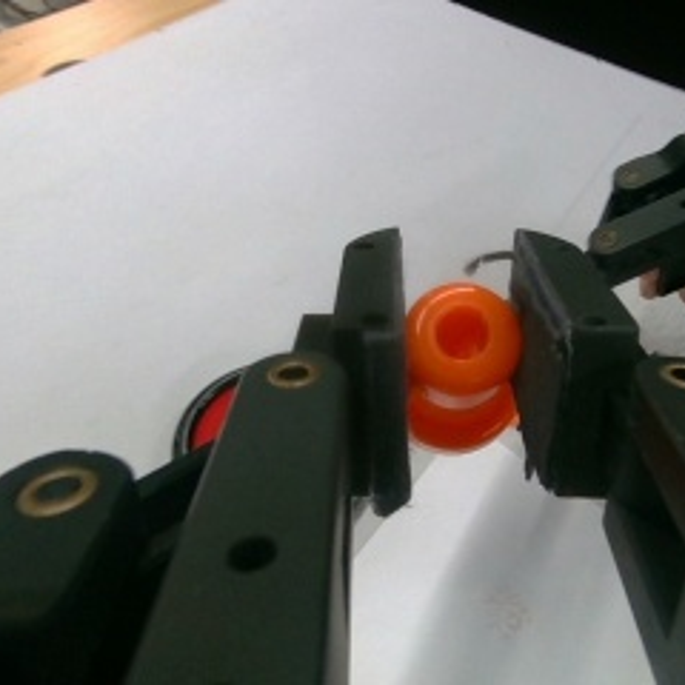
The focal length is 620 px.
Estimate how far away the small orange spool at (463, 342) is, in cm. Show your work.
Real size ≈ 2.8 cm
Edge pixels: (463, 283), (463, 449)
Apparent size = 449 - 283 = 166 px
Distance = focal length * real size / apparent size = 620 * 2.8 / 166 = 10.5 cm
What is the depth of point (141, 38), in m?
0.39
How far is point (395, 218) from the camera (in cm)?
31.6
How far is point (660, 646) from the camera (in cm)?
6.9
